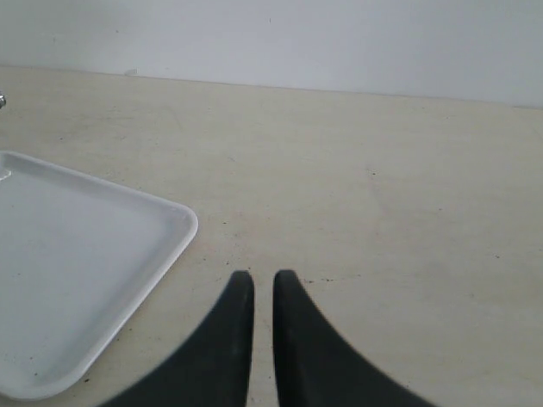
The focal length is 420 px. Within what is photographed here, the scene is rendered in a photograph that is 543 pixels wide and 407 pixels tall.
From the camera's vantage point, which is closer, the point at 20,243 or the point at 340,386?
the point at 340,386

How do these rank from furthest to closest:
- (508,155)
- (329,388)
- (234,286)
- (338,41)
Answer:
(338,41) > (508,155) > (234,286) > (329,388)

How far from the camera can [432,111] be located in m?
0.64

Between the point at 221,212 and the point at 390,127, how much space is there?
29.6 centimetres

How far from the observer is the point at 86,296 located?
329mm

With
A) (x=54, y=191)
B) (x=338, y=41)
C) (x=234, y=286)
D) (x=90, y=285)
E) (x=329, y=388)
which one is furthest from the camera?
(x=338, y=41)

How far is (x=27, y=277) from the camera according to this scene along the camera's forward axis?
337mm

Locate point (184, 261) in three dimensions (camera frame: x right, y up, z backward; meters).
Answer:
(-0.074, -0.049, -0.363)

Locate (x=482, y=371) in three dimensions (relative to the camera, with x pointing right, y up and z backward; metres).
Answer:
(0.146, -0.116, -0.303)

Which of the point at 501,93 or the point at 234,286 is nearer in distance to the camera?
the point at 234,286

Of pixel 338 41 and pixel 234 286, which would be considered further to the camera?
pixel 338 41

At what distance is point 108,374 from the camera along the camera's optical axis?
0.28m

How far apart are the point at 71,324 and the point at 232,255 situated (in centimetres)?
13.2

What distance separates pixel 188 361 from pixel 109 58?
2.246ft

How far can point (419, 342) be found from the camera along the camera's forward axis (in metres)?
0.32

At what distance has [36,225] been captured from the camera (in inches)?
15.12

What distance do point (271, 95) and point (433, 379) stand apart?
0.47m

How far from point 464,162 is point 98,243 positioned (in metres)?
0.42

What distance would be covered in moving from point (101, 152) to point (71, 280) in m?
0.19

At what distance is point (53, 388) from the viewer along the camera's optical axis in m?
0.27

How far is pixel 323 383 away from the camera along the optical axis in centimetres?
6.7

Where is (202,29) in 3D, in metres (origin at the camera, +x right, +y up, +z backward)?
(-0.102, 0.259, -0.625)

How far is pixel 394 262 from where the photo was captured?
1.244 feet
